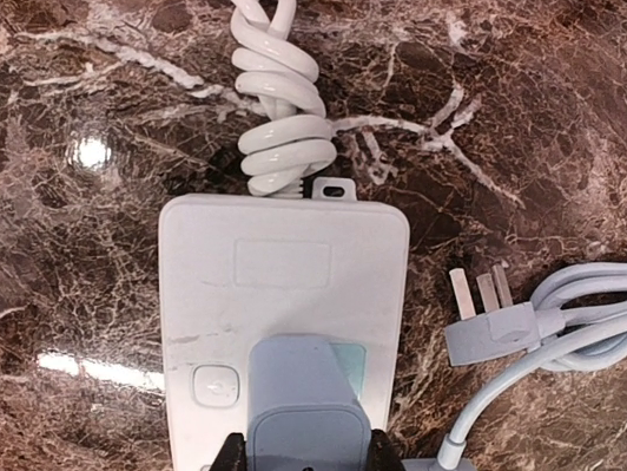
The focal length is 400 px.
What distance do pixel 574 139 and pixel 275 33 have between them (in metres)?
0.138

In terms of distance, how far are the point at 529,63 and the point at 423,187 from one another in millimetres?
78

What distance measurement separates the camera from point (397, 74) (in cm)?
14.7

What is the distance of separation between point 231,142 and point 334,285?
6.5cm

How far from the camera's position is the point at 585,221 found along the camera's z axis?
0.160 m

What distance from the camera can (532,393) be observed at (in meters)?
0.168

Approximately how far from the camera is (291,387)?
87 millimetres

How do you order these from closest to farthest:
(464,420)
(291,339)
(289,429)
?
1. (289,429)
2. (291,339)
3. (464,420)

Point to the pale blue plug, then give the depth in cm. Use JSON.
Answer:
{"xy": [308, 434], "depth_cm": 7.8}

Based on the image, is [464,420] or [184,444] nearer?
[184,444]

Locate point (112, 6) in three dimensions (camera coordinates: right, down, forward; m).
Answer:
(-0.082, -0.094, 0.134)

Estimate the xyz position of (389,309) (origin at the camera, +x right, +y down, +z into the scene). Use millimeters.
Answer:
(24, 23, 124)

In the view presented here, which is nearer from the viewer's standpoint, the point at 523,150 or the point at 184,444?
the point at 184,444

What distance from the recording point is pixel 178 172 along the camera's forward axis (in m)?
0.144

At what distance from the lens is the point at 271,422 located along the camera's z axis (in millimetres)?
77

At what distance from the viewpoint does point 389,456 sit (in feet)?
0.257

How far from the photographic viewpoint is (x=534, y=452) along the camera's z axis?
17.4 cm

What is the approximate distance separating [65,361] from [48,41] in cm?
13.9
